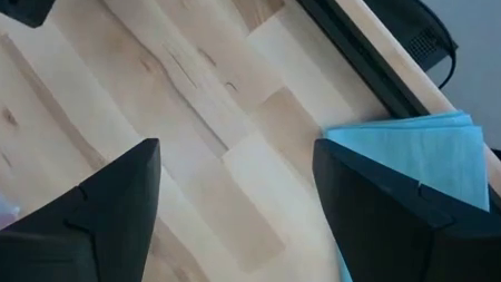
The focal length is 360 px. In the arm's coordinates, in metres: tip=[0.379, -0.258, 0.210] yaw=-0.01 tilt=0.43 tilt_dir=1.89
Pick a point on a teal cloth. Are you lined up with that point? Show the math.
Teal cloth: at (430, 147)
Going straight down, the gripper lands at: (260, 124)
Gap right in the image: about 0.131 m
Gap up in the image: about -0.016 m
Image right, in the arm's axes = (cos(yaw), sin(yaw)) = (cos(-0.01), sin(-0.01)) = (1.000, -0.010)
Image up, in the arm's axes = (-sin(yaw), cos(yaw)) = (0.010, 1.000)
Move = gap right * image right + gap up * image up = 0.131 * (1.000, -0.010) + (-0.016) * (0.010, 1.000) = (0.131, -0.017) m
Goal = tip + move = (0.379, -0.258) + (0.131, -0.017) = (0.510, -0.275) m
Length of the move = sqrt(0.131^2 + (-0.017)^2) = 0.132 m
Lined up (within 0.02 m)? 0.132 >= 0.02, so no
